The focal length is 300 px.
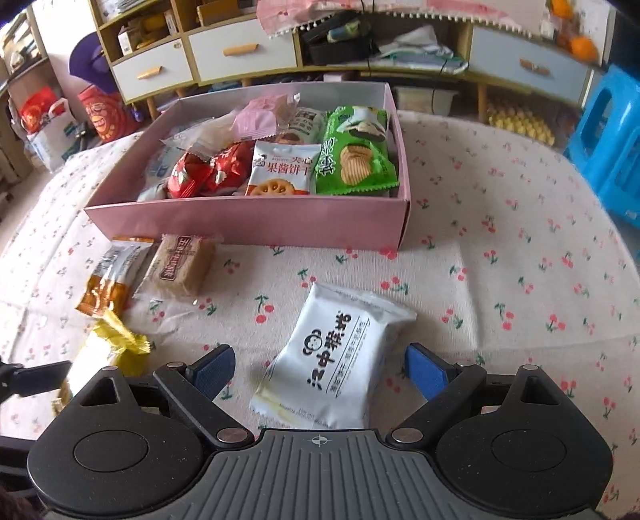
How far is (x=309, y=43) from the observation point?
717 mm

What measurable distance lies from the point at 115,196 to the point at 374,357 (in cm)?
25.4

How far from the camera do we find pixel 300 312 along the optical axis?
17.5 centimetres

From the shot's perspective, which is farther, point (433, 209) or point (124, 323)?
point (433, 209)

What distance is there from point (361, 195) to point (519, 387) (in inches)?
6.27

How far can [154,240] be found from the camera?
0.21 metres

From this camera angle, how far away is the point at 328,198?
6.39 inches

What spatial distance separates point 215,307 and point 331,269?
7.8 centimetres

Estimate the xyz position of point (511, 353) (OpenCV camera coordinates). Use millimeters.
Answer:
(113, 45, 146)

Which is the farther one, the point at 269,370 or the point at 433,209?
the point at 433,209

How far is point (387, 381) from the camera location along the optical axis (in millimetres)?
147

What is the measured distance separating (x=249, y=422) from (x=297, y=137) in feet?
0.70

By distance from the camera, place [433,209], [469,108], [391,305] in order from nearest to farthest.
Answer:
[391,305] → [433,209] → [469,108]

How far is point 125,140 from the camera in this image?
1.159ft

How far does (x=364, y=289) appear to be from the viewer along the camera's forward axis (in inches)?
7.11

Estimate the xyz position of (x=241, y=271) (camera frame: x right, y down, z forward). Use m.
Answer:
(-0.053, -0.003, 0.196)

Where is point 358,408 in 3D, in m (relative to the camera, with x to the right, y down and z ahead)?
(0.017, 0.061, 0.128)

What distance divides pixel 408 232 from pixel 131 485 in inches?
8.09

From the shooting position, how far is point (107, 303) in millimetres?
176

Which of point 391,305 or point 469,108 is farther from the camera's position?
point 469,108

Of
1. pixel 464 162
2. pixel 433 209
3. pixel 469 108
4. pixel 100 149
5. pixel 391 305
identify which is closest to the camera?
pixel 391 305

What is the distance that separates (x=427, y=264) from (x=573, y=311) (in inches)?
4.63

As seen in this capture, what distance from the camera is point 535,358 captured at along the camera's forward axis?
142 millimetres
